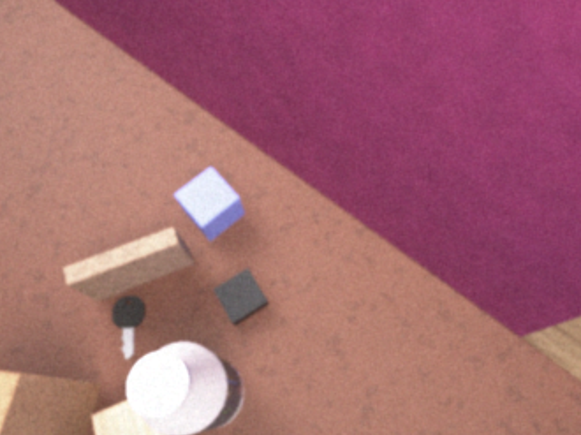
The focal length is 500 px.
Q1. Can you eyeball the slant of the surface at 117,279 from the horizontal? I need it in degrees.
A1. 90 degrees.

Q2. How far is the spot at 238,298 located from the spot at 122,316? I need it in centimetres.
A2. 10.0 cm.

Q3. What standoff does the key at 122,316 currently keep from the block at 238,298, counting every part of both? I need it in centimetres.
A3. 6.0 cm.

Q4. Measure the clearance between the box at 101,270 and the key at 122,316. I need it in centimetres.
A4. 0.5 cm.

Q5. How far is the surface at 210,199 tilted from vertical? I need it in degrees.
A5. 90 degrees.

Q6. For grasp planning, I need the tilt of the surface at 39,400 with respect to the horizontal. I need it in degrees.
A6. 90 degrees.

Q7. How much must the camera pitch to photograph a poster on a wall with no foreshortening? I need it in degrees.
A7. 70 degrees.

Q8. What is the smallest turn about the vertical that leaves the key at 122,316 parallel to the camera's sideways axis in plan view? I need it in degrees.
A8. 84 degrees.

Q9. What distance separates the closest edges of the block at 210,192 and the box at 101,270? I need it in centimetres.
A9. 1.7 cm.

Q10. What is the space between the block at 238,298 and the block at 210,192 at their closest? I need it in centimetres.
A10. 4.4 cm.

